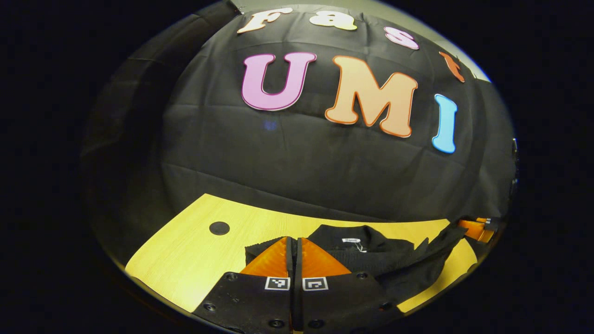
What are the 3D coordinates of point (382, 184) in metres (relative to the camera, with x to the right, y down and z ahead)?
(0.321, 0.067, 0.481)

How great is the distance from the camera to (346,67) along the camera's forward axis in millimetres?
389

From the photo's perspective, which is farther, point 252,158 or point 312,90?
point 252,158

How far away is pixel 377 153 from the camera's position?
0.460m

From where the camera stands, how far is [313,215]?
57.9 centimetres

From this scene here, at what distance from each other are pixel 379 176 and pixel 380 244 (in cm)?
28.1

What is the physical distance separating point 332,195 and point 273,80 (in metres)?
0.552

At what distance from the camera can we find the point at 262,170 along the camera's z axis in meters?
0.546

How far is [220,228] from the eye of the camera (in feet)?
0.963

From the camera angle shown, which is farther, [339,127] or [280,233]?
[339,127]

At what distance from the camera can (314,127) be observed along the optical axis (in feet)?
1.578

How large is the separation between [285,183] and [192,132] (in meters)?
0.493

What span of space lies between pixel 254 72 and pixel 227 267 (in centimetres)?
70.0

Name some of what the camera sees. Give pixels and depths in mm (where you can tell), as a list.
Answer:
- black garment [371,253]
- small white tag [351,240]: 322 mm
- yellow wooden counter [195,250]: 202 mm

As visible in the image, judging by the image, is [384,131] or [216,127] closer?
[384,131]

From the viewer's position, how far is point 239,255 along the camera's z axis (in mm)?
234

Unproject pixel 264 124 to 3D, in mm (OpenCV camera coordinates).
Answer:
(-116, -183, 501)

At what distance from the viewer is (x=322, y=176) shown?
20.63 inches
